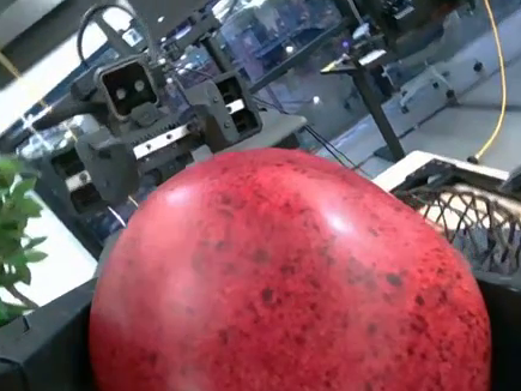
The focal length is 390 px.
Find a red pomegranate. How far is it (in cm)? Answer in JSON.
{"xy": [290, 293], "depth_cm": 6.3}
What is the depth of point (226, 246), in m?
0.066
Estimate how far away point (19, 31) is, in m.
2.948
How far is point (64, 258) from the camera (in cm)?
345.8
